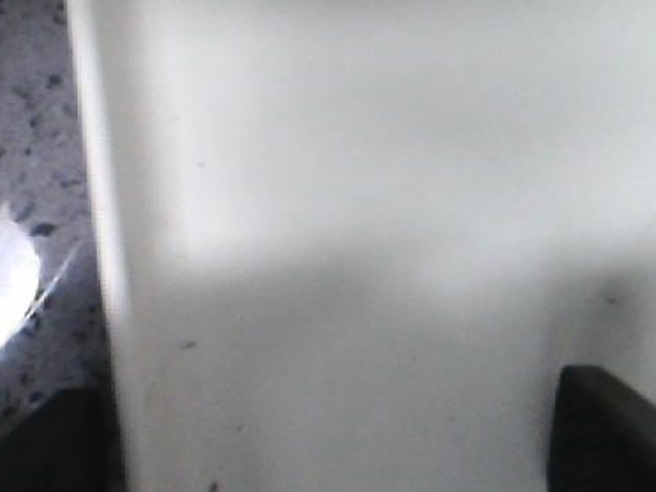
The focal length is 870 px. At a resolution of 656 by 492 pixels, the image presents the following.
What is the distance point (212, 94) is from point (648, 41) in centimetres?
6.3

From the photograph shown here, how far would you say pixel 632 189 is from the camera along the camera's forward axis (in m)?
0.127

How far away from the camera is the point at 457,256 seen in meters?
0.128

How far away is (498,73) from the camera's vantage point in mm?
126

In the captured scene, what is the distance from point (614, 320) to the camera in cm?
12.9

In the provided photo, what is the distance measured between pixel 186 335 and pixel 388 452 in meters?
0.034

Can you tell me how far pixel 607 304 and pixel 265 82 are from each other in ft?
0.195

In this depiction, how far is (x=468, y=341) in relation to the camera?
12.9 cm

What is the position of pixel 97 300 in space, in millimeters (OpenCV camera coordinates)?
(-34, 8, 129)

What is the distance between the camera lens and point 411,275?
12.9 centimetres

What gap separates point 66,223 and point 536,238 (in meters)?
0.069

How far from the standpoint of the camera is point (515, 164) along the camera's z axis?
127 mm

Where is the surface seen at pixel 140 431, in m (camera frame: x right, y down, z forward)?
(-0.027, 0.027, 0.129)

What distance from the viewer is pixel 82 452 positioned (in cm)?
10.0

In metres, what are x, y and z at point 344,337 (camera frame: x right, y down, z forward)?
(0.003, 0.013, 0.129)

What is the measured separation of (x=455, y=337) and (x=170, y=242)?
4.4 centimetres

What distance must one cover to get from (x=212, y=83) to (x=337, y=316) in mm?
39

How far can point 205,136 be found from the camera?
12.7 centimetres
